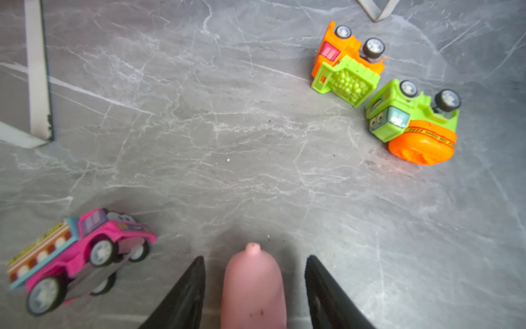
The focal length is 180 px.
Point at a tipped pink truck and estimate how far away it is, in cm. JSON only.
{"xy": [82, 256], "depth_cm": 7.9}
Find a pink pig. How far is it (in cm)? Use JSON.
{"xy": [253, 291], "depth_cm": 8.2}
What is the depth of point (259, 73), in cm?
14.7
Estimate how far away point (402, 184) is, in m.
0.123
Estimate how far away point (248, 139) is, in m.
0.130
